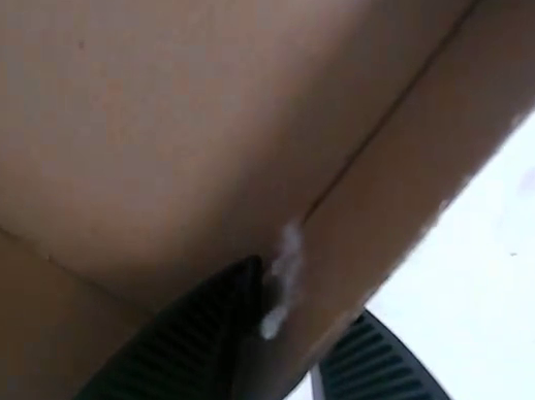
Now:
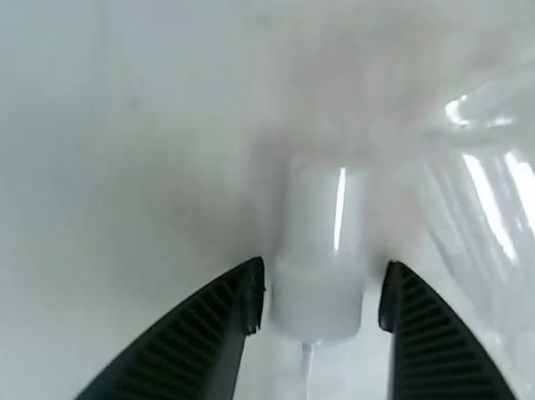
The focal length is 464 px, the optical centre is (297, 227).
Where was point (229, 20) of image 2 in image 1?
out of view
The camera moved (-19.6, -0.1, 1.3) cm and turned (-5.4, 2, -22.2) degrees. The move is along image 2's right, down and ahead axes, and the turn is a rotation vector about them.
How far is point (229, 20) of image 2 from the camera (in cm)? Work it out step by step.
Match in image 1: out of view, so can't triangulate
Depth ≈ 11.5 cm
